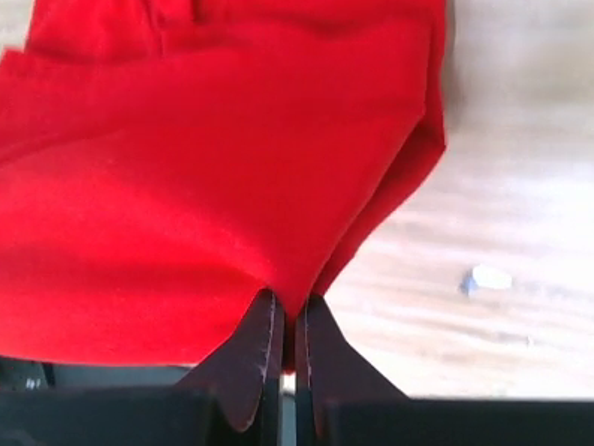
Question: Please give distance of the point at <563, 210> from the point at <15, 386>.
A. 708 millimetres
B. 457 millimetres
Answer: B

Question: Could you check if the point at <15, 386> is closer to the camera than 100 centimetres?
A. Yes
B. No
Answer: A

